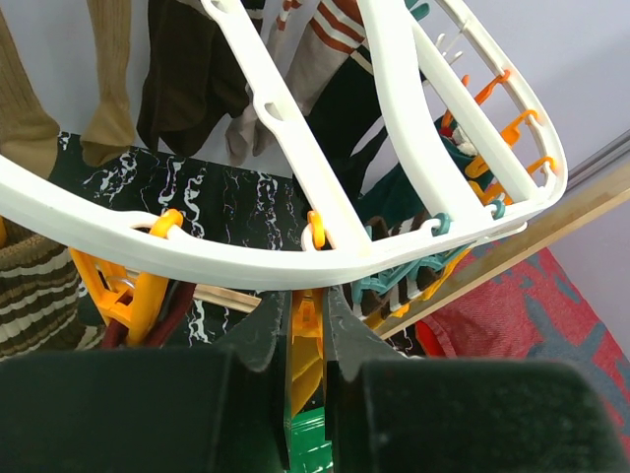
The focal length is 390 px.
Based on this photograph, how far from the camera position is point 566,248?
854 millimetres

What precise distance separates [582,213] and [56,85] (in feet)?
2.193

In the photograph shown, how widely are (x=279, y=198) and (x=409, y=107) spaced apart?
53.9 centimetres

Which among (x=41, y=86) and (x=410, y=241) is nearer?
(x=410, y=241)

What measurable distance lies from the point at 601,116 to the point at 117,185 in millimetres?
864

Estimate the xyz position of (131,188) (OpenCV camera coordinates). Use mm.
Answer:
(-290, -80, 598)

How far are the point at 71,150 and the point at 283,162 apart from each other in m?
0.348

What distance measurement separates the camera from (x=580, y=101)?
26.43 inches

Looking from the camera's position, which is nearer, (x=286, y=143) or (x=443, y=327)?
(x=286, y=143)

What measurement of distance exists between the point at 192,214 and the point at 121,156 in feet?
0.494

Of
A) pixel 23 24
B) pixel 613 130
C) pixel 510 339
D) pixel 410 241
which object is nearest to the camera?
pixel 410 241

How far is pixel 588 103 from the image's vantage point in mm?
680

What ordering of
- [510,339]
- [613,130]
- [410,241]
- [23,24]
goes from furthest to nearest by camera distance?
[613,130] > [510,339] > [23,24] > [410,241]

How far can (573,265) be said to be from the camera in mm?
836

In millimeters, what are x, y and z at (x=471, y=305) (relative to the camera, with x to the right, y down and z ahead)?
(247, 105, 611)

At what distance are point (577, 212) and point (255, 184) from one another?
515mm

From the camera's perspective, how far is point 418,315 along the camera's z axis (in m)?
0.509

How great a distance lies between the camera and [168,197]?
61.8 cm

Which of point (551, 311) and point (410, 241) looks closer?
point (410, 241)

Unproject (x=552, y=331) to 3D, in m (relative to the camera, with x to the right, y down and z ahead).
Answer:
(0.373, 0.144, 0.600)

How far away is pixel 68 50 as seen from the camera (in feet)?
1.675

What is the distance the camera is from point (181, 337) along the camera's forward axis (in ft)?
1.690

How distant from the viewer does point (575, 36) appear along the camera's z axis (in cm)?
56.5
